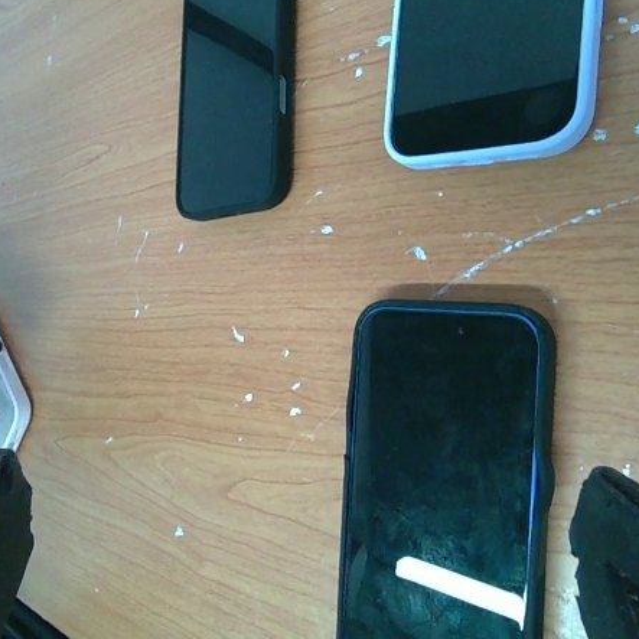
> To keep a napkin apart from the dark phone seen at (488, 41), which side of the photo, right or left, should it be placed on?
left
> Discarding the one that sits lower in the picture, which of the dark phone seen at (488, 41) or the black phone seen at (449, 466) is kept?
the dark phone
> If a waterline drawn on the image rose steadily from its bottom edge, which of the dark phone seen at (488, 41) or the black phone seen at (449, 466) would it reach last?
the dark phone
